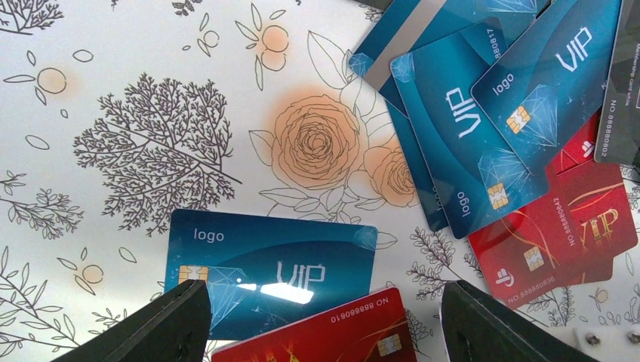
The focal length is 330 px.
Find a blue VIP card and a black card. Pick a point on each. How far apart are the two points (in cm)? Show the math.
Blue VIP card: at (285, 268), depth ≈ 13.8 cm
Black card: at (619, 130), depth ≈ 15.8 cm
Difference across the image ≈ 17.2 cm
Depth difference = 15.8 - 13.8 = 2.0 cm
Straight-line distance = √(difference across the image² + depth difference²) = √(17.2² + 2.0²) = 17.3 cm
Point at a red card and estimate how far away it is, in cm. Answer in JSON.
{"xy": [527, 246], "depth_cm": 15.7}
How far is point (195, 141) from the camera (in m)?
0.126
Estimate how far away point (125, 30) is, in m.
0.118
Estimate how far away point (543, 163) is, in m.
0.152
